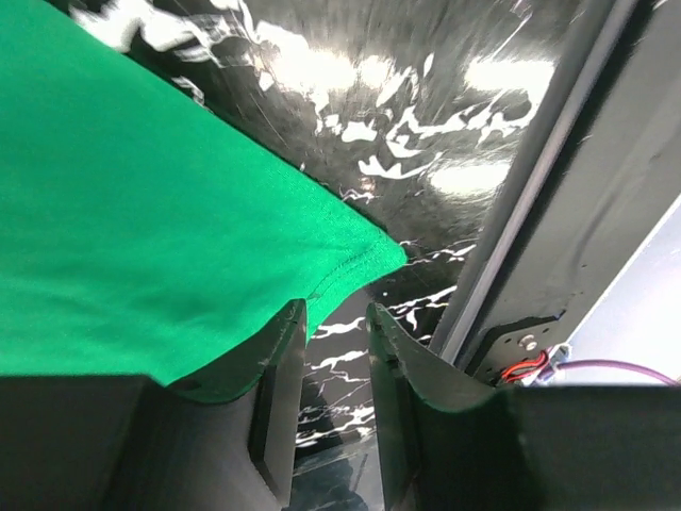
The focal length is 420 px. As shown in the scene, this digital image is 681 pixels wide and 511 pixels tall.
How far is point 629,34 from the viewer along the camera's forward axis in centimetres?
18.6

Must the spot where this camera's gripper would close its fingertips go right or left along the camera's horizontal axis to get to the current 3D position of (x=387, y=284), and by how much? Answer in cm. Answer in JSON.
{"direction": "right", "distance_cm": 2.8}

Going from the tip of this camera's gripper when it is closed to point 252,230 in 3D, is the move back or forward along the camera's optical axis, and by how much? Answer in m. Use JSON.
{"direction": "forward", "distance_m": 0.026}

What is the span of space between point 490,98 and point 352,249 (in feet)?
0.297

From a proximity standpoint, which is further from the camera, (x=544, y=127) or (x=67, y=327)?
(x=544, y=127)

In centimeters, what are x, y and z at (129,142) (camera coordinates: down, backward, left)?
(-3.8, -13.4, 7.0)

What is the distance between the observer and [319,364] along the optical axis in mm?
268

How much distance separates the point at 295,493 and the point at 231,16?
327 mm

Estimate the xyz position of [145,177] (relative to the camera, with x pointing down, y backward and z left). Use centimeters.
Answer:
(-2.9, -14.4, 6.9)

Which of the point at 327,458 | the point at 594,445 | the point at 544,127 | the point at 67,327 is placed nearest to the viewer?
the point at 594,445

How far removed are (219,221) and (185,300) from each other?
0.145 ft

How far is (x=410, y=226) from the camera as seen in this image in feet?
0.700

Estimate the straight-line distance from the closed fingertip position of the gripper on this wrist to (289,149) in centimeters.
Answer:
6.5

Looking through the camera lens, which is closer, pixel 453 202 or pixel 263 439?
pixel 263 439

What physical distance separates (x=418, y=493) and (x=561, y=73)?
19.5 centimetres

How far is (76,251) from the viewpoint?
0.501 feet

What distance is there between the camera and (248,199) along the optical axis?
0.164 meters

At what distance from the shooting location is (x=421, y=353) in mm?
97

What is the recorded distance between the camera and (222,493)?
60 millimetres

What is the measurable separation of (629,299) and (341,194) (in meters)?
0.335

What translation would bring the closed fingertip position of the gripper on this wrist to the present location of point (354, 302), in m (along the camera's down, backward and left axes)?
(0.006, -0.089, -0.009)

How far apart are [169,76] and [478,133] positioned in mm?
131

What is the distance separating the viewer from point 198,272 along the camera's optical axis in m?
0.179

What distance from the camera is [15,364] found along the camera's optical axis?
17.4 centimetres

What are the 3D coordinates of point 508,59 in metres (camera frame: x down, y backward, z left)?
(-0.082, -0.168, -0.068)

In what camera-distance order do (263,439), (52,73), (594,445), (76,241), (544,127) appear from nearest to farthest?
(594,445) → (263,439) → (52,73) → (76,241) → (544,127)
